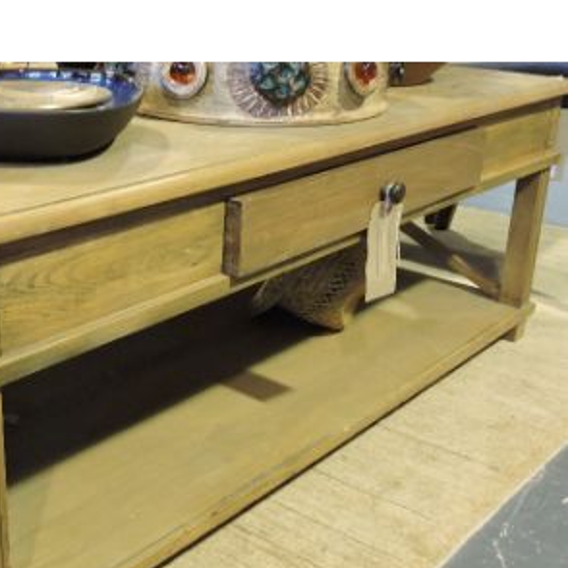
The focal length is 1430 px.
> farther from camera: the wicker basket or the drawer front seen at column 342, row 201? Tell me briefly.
The wicker basket is deeper.
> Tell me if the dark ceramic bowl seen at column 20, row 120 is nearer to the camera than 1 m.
No.
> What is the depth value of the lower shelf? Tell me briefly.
Its depth is about 2.2 m.
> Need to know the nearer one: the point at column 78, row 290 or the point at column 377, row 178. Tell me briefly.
The point at column 78, row 290 is in front.
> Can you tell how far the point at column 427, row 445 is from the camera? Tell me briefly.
Somewhere near 2.3 m.
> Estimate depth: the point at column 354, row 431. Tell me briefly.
I'd estimate 2.2 m.
